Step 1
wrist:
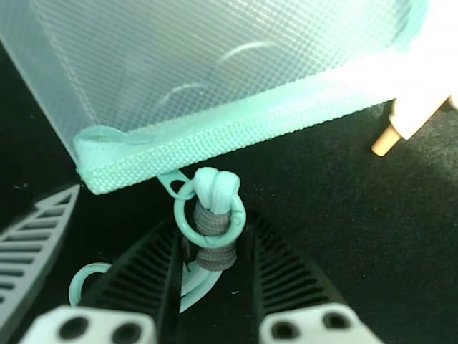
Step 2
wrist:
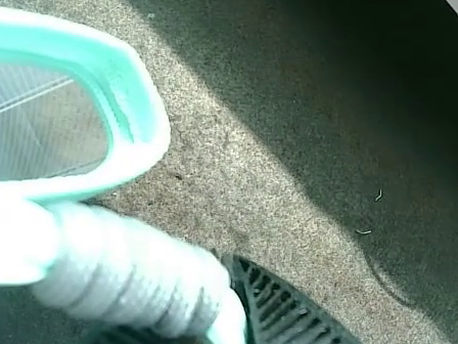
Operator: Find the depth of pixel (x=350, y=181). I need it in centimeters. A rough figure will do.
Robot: 30
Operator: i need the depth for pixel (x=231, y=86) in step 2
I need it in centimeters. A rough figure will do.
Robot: 29
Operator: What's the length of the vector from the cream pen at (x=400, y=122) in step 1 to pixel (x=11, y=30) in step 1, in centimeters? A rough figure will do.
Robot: 14
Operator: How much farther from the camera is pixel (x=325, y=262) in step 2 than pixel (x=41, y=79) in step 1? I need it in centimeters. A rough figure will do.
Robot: 16
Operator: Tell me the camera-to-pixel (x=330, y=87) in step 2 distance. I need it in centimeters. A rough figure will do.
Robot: 30
